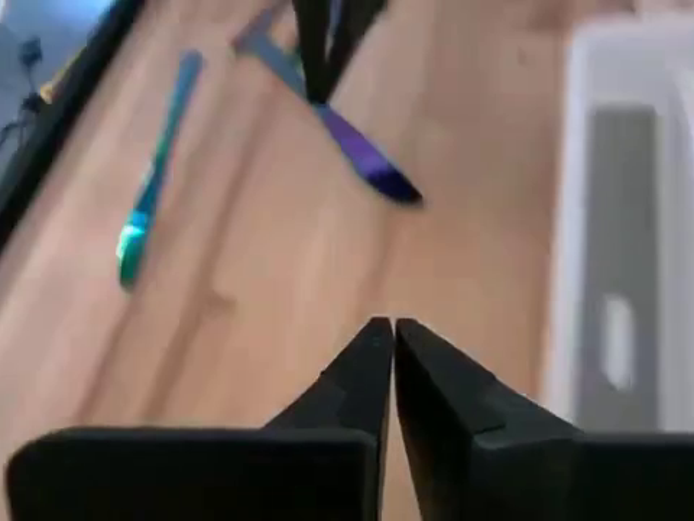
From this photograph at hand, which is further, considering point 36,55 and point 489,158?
point 36,55

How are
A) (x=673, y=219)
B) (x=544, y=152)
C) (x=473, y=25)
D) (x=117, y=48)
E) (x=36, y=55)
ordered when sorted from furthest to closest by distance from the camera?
(x=36, y=55)
(x=117, y=48)
(x=473, y=25)
(x=544, y=152)
(x=673, y=219)

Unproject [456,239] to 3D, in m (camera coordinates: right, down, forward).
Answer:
(0.065, -0.012, 0.279)

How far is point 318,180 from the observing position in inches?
12.82

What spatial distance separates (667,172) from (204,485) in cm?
29.0

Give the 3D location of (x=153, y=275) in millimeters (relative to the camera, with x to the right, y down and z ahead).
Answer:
(-136, 11, 329)

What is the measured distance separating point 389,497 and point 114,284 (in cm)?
23.8

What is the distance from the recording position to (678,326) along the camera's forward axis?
0.22 m

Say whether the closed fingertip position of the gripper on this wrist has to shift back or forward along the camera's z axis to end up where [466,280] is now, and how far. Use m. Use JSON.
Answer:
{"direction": "forward", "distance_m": 0.157}

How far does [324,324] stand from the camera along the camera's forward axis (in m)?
0.28

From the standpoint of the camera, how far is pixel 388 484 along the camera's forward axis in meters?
0.23

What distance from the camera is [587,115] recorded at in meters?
0.28

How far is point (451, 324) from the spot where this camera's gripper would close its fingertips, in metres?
0.16

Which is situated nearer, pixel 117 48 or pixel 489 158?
pixel 489 158

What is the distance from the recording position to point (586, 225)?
257mm

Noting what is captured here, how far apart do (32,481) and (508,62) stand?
0.35 meters

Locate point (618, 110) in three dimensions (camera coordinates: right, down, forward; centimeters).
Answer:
(16.3, -9.0, 28.1)

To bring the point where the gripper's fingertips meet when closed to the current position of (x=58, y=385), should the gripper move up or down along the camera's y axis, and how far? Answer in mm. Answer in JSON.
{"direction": "down", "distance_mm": 64}

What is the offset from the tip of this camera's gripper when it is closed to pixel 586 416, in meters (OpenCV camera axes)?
(0.102, 0.052, 0.107)

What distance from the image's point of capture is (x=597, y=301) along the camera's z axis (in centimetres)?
23.8

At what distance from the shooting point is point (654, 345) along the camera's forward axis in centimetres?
22.1

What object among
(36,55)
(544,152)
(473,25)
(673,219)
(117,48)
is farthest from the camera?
(36,55)

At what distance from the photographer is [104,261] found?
34.8cm

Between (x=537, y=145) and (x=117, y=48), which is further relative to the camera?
(x=117, y=48)

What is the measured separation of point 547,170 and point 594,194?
32 millimetres

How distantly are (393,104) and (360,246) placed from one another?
0.376ft

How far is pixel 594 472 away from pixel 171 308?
1.016 feet
